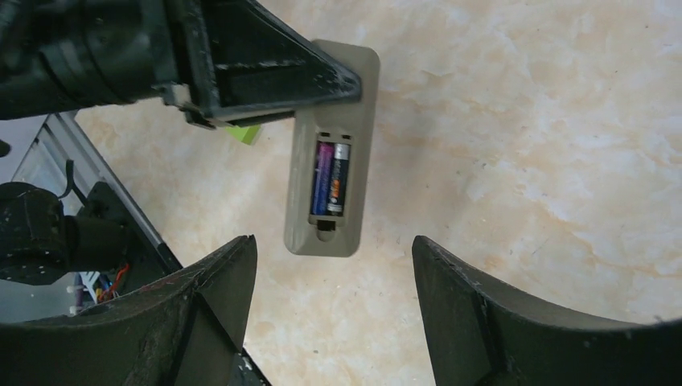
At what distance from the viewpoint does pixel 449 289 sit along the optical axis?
0.329 ft

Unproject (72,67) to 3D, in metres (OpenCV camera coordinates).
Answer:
(-0.136, -0.065, 0.174)

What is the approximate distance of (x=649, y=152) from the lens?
0.223 m

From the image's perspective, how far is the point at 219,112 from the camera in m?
0.175

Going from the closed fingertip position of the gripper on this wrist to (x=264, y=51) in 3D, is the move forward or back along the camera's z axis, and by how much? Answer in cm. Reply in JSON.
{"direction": "forward", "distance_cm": 3.5}

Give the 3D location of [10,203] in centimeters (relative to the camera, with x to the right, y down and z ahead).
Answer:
(-30.3, 0.7, 31.4)

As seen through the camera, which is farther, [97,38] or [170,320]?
[97,38]

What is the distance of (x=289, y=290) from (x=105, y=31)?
0.779 feet

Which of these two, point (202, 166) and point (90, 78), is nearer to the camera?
point (90, 78)

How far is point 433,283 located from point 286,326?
235mm

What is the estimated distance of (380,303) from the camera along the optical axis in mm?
283

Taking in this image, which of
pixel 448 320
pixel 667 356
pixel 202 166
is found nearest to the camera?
pixel 667 356

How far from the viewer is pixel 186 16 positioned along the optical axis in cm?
16.5

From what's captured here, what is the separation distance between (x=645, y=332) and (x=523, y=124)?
0.822ft

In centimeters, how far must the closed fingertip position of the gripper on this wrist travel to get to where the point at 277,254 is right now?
19.8

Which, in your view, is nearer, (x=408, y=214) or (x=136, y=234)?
(x=408, y=214)

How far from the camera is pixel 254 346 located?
0.329 m

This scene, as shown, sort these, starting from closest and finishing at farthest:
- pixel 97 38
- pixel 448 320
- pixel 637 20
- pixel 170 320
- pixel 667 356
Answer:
pixel 667 356, pixel 170 320, pixel 448 320, pixel 97 38, pixel 637 20

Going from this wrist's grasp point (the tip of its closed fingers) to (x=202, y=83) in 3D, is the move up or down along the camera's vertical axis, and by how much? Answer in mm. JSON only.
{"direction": "up", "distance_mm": 75}

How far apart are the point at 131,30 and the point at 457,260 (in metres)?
0.186

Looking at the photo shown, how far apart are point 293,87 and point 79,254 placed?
32.9 centimetres

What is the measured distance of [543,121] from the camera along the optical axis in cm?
25.3

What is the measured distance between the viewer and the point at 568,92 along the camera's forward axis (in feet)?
0.816

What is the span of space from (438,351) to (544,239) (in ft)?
0.565

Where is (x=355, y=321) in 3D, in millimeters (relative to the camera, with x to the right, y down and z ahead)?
(12, 105, 290)

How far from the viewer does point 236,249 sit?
122 mm

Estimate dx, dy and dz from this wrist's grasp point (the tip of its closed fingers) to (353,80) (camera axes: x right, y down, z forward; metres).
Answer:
(0.011, -0.085, 0.048)
